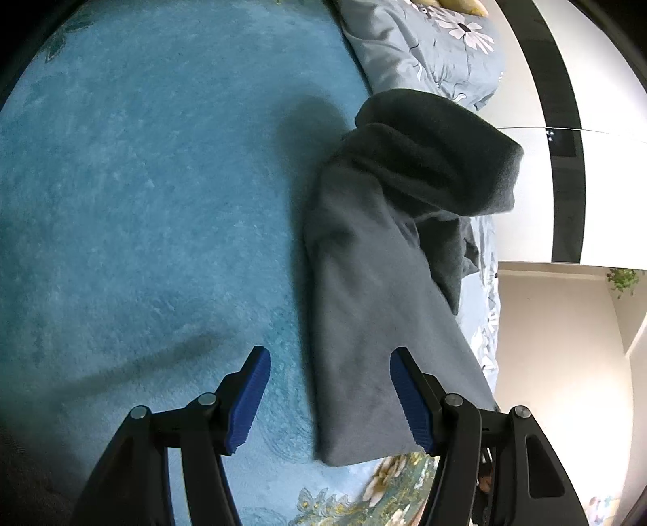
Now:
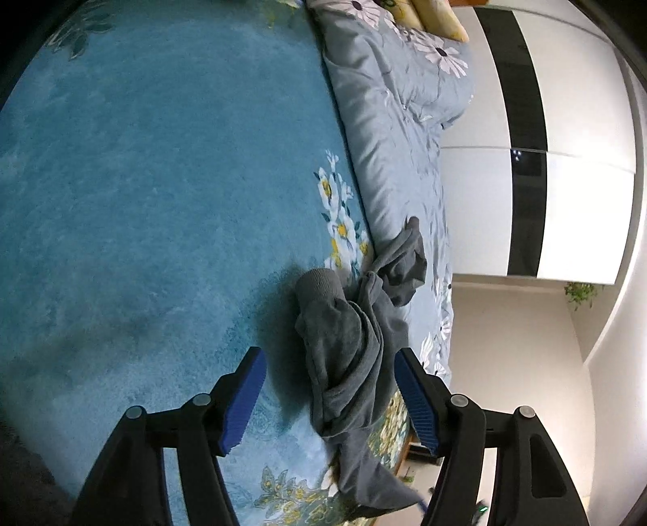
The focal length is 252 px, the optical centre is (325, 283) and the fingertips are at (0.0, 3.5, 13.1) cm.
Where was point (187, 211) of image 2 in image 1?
[194, 205]
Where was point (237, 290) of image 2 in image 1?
[266, 297]
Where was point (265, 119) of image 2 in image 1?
[285, 95]
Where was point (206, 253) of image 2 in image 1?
[222, 255]
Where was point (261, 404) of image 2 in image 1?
[298, 426]
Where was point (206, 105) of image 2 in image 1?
[209, 82]
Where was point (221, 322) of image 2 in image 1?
[246, 337]
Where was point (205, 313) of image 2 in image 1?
[225, 329]
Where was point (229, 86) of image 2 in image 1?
[236, 61]
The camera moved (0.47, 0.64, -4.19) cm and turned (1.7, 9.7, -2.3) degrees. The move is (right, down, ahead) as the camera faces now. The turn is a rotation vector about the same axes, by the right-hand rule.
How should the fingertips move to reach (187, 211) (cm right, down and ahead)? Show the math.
In image 1: (194, 205)
Lens distortion: too large to triangulate
Estimated depth ~ 15.2 cm
Right of the camera ~ -9.7 cm
Down from the camera ~ -5.1 cm
From the fingertips = (right, down, depth) - fingertips = (-9.7, -5.1, 15.2) - (0.0, 3.5, 13.1) = (-9.7, -8.6, 2.1) cm
Would the fingertips close on that exact spot? no
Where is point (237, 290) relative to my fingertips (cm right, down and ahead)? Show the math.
In image 1: (266, 297)
Lens distortion: too large to triangulate
Estimated depth ~ 19.3 cm
Right of the camera ~ -7.0 cm
Down from the camera ~ 0.6 cm
From the fingertips = (right, down, depth) - fingertips = (-7.0, 0.6, 19.3) - (0.0, 3.5, 13.1) = (-7.0, -2.9, 6.2) cm
Would the fingertips close on that exact spot? no
